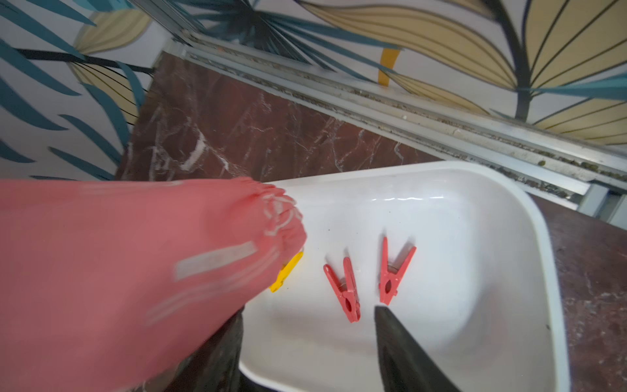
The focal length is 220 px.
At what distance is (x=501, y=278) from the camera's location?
161mm

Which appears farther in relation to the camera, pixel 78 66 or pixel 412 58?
pixel 78 66

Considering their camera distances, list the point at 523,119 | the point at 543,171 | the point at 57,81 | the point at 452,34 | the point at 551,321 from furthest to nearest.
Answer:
the point at 57,81
the point at 523,119
the point at 543,171
the point at 452,34
the point at 551,321

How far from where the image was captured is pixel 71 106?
387 mm

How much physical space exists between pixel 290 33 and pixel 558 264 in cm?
34.0

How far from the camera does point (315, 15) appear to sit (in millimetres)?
223

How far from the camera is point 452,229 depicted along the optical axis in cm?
19.1

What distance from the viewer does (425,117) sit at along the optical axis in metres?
0.250

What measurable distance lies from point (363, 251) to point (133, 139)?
1.562ft

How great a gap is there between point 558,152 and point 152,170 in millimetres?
547

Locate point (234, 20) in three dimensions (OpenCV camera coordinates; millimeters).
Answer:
(-109, -239, 328)

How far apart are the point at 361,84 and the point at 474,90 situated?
0.130 metres

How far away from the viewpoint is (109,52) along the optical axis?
1.299 feet

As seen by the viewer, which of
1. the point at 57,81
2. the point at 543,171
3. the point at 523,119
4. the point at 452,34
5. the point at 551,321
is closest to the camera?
the point at 551,321

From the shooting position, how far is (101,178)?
0.464 meters

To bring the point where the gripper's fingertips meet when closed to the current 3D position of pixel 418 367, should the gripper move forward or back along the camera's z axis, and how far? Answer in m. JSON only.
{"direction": "back", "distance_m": 0.032}

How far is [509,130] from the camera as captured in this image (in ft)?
0.727

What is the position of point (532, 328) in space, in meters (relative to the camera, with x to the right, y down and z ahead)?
(0.136, 0.077, 0.133)

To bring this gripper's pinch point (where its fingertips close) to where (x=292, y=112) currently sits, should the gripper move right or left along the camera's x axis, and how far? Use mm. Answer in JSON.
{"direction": "left", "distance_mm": 21}

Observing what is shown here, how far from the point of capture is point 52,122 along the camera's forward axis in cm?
37.7

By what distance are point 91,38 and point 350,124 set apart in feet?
1.532

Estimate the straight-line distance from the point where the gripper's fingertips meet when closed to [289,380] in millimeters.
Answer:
133

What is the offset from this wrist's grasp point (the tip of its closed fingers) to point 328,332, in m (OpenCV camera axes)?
(0.020, 0.084, 0.132)

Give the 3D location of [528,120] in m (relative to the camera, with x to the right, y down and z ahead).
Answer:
(0.212, -0.064, 0.210)

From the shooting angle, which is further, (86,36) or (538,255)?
(86,36)

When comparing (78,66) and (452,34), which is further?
(78,66)

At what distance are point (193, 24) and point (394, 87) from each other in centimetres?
41.5
